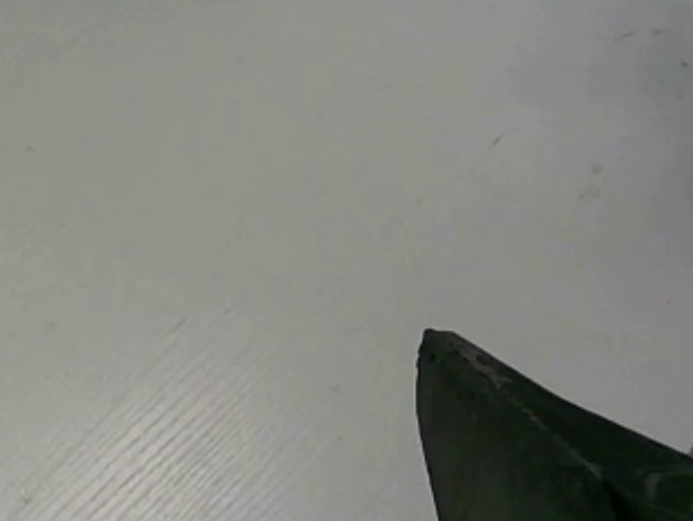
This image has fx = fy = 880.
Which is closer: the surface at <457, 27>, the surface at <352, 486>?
the surface at <352, 486>
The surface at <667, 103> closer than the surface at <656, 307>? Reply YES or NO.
NO
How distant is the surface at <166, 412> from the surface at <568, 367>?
0.186 m
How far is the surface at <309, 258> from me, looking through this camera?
0.434 m
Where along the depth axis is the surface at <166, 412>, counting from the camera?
0.387 m
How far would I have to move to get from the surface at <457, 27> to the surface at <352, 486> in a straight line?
0.285 m
